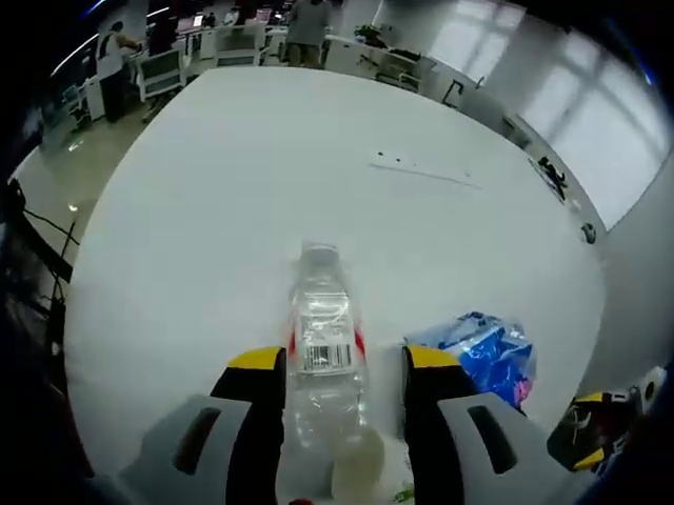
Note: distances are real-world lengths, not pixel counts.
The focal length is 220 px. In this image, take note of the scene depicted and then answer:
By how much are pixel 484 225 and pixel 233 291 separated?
411mm

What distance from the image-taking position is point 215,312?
0.591 feet

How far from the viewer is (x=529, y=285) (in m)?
0.32

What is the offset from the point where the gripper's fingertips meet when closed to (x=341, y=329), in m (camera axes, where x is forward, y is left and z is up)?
(0.023, -0.001, -0.003)

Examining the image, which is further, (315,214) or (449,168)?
(449,168)

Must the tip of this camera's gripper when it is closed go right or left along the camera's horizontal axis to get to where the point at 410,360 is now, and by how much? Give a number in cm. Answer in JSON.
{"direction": "right", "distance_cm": 3.2}

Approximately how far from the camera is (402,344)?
0.21 metres

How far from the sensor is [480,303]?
26.2 cm

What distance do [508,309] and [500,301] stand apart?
0.02 metres

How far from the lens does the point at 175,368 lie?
0.14 meters

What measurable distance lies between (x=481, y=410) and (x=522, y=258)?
0.44 metres

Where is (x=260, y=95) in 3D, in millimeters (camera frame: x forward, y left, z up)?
(417, 202, 378)

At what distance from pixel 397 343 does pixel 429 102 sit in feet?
2.94

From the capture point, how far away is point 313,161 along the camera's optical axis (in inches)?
12.49

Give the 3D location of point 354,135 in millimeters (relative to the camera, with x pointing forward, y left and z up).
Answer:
(390, -19, 224)

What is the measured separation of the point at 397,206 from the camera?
12.22 inches

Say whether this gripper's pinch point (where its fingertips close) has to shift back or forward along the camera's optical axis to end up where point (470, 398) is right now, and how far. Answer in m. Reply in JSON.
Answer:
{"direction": "back", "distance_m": 0.068}

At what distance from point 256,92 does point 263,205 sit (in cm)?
40.2

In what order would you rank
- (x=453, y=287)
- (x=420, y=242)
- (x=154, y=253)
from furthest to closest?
(x=420, y=242)
(x=453, y=287)
(x=154, y=253)

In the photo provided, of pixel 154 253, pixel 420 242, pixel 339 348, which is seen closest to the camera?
pixel 339 348

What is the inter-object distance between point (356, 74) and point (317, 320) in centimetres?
324.9

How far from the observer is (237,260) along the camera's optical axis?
0.21m

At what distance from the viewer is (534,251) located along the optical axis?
37.9 cm

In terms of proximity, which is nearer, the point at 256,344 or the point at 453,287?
the point at 256,344

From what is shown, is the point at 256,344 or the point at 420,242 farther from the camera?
the point at 420,242

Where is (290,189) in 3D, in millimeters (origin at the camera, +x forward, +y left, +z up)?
(277, 70, 80)

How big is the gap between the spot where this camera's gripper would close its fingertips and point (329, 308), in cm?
3.3
